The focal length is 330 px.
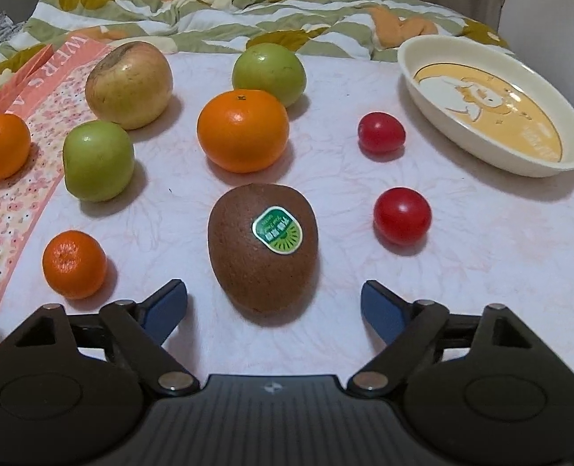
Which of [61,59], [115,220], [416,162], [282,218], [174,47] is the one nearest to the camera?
[282,218]

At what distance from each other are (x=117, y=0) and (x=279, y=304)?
1066 mm

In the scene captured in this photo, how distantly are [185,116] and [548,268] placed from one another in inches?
11.55

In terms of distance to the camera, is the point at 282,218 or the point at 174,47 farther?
the point at 174,47

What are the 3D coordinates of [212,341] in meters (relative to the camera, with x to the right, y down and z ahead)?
(-0.035, 0.053, 0.152)

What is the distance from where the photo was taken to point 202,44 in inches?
25.59

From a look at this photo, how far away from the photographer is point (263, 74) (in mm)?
213

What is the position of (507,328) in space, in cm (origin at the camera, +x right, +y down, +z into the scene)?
(6.2, 2.8, 7.6)

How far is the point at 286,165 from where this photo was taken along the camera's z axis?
0.215 metres

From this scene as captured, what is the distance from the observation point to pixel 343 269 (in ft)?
0.572

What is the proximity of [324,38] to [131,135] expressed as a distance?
530 mm

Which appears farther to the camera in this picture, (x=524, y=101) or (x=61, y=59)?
(x=61, y=59)

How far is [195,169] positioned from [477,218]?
189 millimetres

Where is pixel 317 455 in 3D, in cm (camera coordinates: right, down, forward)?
(0.5, 3.4, 4.2)

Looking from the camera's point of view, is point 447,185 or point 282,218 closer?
point 282,218

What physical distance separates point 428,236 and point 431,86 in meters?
0.167

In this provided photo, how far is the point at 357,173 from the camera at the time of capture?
21.2 cm

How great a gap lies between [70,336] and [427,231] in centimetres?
18.5

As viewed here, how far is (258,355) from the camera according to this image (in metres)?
0.148

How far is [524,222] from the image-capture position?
0.191 meters

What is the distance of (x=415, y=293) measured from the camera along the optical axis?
0.166 meters

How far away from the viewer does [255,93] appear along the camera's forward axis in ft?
0.626

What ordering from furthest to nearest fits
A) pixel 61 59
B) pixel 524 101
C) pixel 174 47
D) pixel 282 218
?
pixel 174 47, pixel 61 59, pixel 524 101, pixel 282 218
